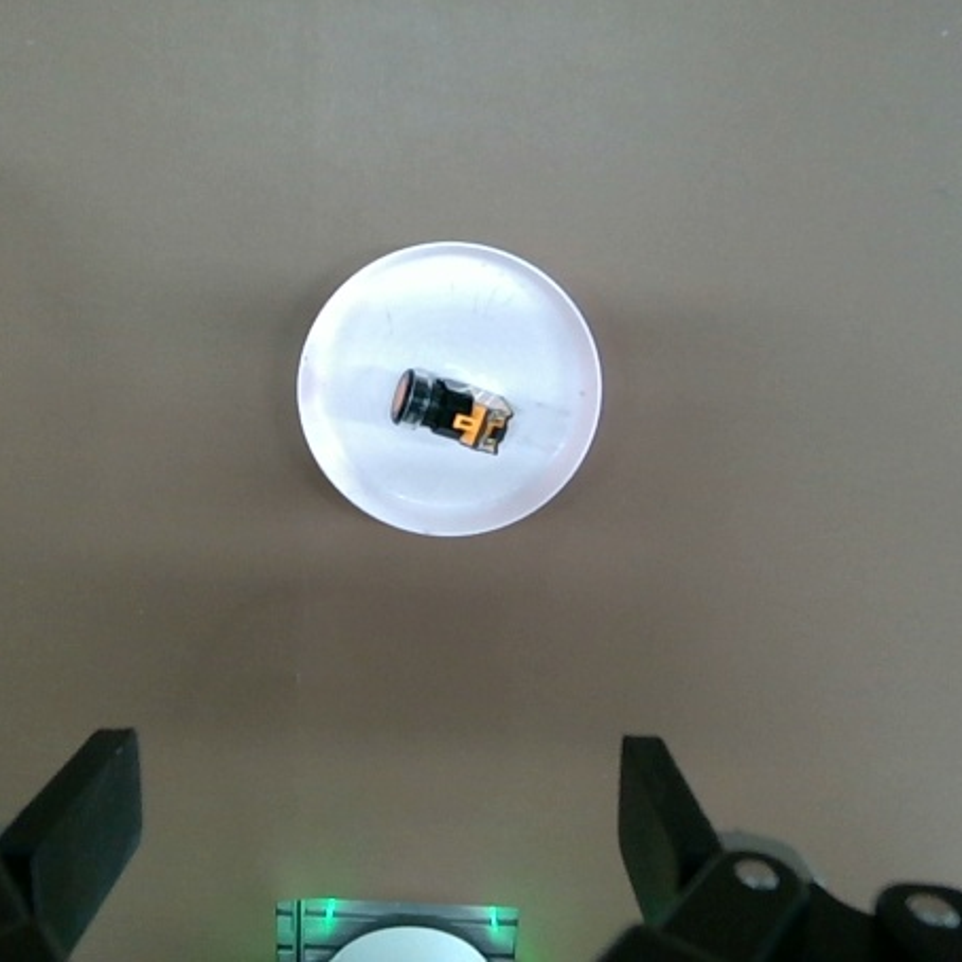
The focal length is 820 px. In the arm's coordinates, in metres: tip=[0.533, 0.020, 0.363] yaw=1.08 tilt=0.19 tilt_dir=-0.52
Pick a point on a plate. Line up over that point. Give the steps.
Plate: pixel (458, 310)
Going straight down, the gripper lands at: (420, 384)
Gap right in the picture ≈ 0.023 m
Gap up in the picture ≈ 0.040 m
Picture right, in the arm's axes = (cos(yaw), sin(yaw)) = (cos(1.08), sin(1.08)) = (0.471, 0.882)
Picture up, in the arm's axes = (-sin(yaw), cos(yaw)) = (-0.882, 0.471)
Move = gap right × picture right + gap up × picture up = 0.023 × (0.471, 0.882) + 0.040 × (-0.882, 0.471) = (-0.024, 0.039) m
Target = tip + move = (0.533, 0.020) + (-0.024, 0.039) = (0.509, 0.059) m
Distance to move = √((-0.024)² + 0.039²) = 0.046 m
Lined up already (within 0.02 m)? 0.046 ≥ 0.02, so no
